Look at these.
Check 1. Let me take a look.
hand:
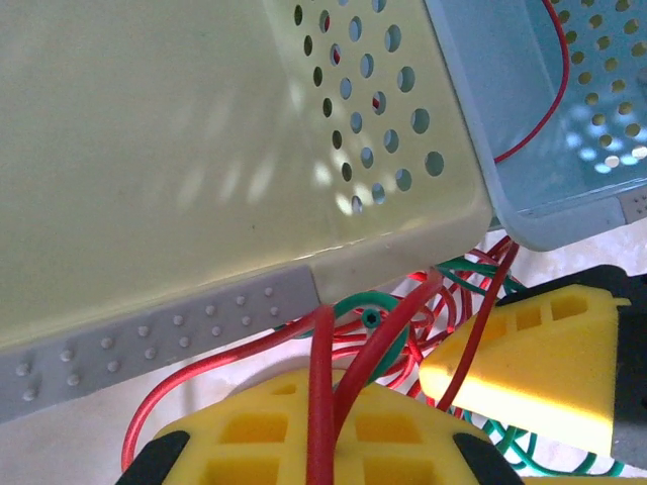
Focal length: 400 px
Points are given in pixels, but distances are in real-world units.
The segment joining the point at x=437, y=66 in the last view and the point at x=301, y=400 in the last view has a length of 4.1 inches.
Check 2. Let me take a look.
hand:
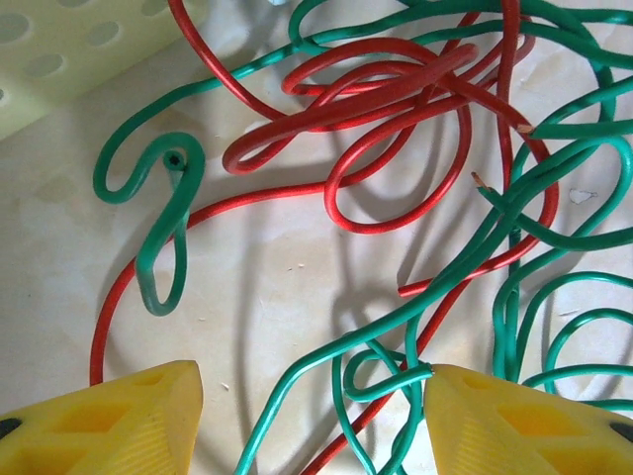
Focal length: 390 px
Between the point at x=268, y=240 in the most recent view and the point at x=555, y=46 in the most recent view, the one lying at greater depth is the point at x=555, y=46 in the most recent view.
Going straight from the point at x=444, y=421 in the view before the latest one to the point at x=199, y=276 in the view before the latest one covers 4.6 inches.
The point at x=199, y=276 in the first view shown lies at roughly 6.3 inches from the camera.
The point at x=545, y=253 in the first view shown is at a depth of 9.8 inches.
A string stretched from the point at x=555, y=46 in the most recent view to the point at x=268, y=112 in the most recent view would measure 4.3 inches.
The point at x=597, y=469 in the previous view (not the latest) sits 9.1 inches from the camera.
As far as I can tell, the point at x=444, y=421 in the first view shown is 2.7 inches from the camera.
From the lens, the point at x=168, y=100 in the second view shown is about 4.4 inches away.
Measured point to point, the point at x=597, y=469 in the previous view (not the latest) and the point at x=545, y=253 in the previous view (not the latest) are 5.1 inches apart.
